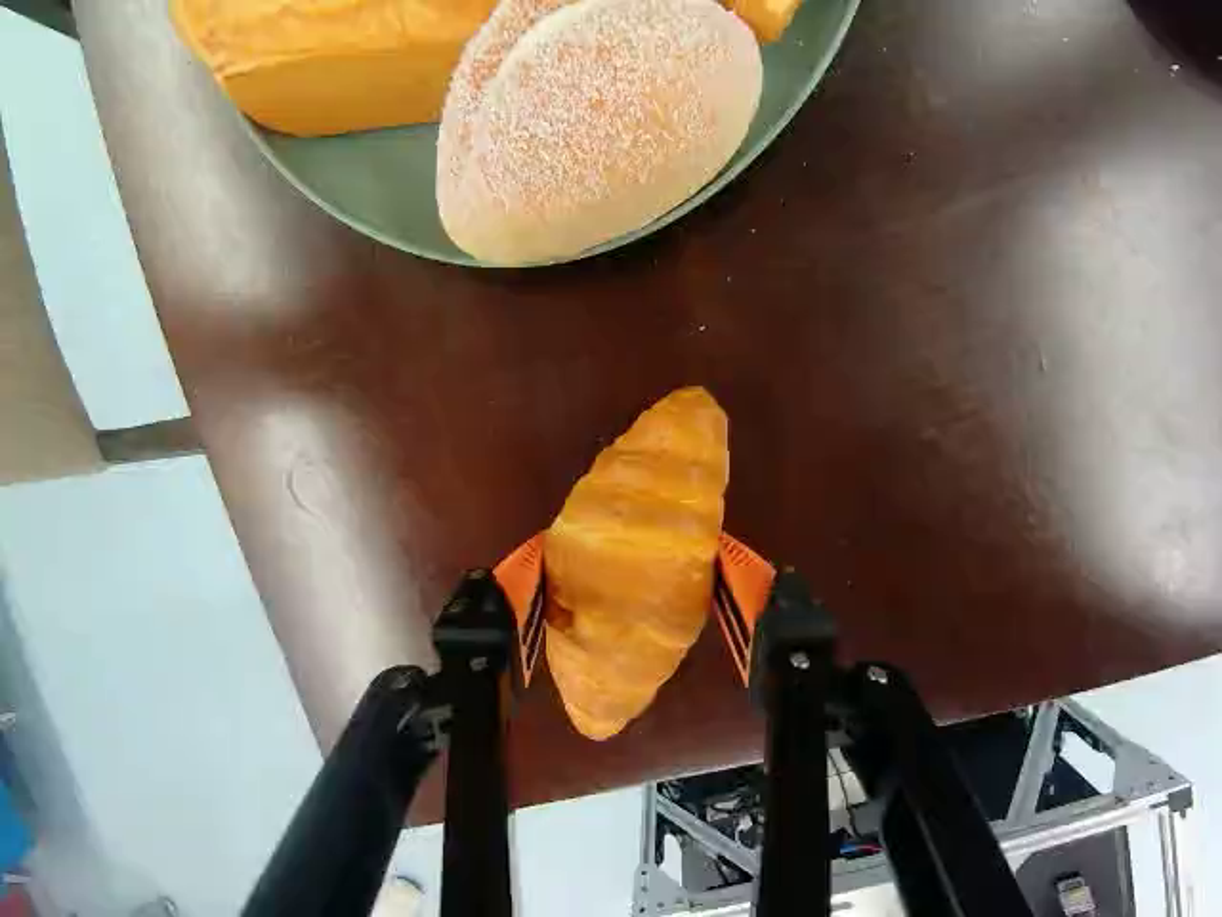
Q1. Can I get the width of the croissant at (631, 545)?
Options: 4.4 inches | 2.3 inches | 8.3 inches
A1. 2.3 inches

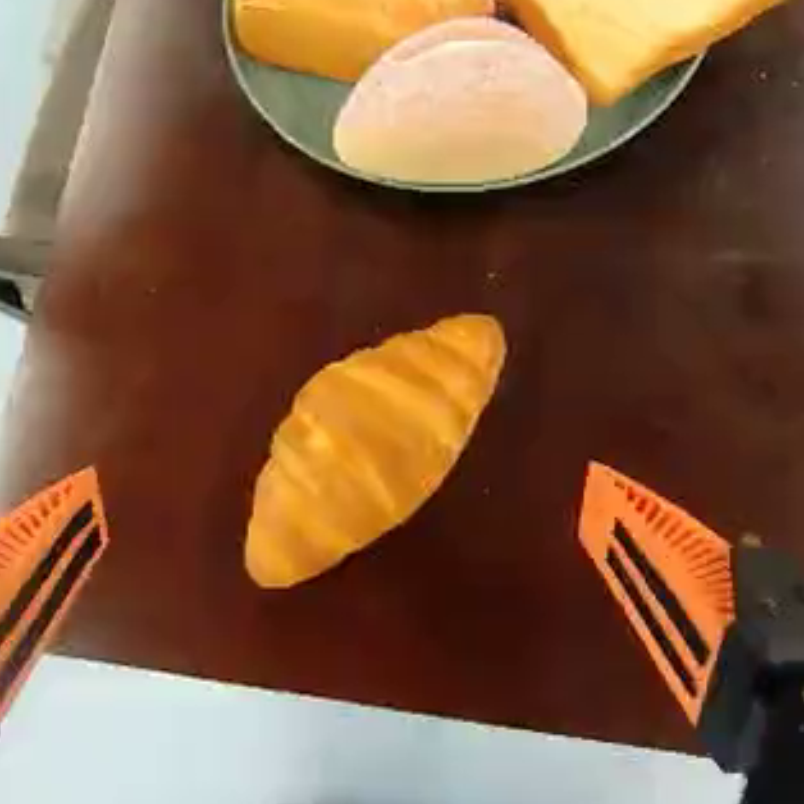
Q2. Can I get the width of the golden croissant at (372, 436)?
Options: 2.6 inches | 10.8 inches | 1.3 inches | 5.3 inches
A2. 2.6 inches

